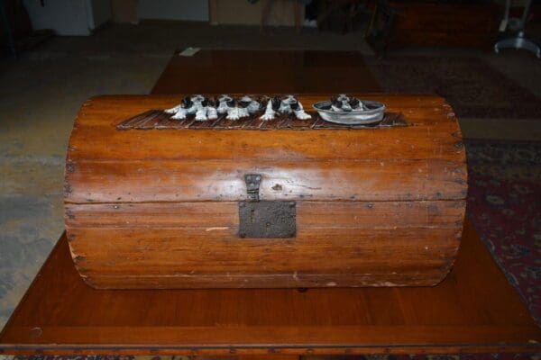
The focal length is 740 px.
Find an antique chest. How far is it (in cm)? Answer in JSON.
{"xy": [264, 197], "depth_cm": 142.8}
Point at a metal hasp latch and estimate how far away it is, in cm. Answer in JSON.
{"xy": [265, 214], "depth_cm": 143.3}
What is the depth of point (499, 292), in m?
1.503
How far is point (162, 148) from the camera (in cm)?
145.0
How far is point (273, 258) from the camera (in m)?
1.460
